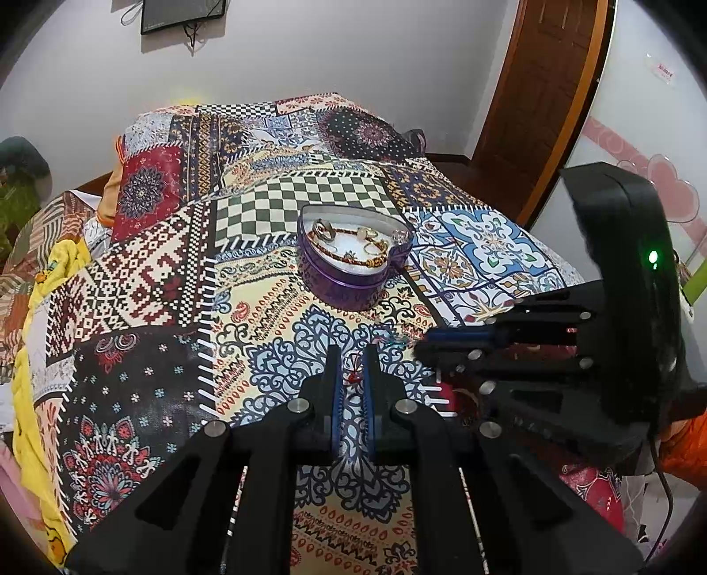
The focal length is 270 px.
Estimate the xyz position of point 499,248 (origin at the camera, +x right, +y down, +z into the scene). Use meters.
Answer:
(0.182, -0.046, 0.305)

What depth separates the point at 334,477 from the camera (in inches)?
4.63

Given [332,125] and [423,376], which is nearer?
[423,376]

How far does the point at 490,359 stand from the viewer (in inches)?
4.94

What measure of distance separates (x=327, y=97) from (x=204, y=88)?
0.780 m

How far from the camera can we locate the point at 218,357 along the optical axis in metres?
0.163

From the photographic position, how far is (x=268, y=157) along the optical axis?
1.494 ft

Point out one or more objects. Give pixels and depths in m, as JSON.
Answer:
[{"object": "wooden door", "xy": [544, 89], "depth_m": 1.112}, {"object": "purple heart-shaped tin", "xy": [354, 261], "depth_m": 0.195}, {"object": "bedspread", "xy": [146, 274], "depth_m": 0.196}]

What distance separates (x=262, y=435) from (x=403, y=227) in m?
0.211

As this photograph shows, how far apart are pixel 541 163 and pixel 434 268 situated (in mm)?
1796

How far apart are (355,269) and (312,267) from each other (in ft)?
0.099

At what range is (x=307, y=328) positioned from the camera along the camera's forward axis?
17.7cm

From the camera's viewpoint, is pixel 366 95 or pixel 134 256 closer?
pixel 134 256

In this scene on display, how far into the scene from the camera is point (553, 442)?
6.9 cm

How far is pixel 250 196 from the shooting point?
0.265m

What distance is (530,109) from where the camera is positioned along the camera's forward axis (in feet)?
4.202

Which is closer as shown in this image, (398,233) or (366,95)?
(398,233)

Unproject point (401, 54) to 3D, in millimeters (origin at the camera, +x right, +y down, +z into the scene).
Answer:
(277, -1370, 1163)
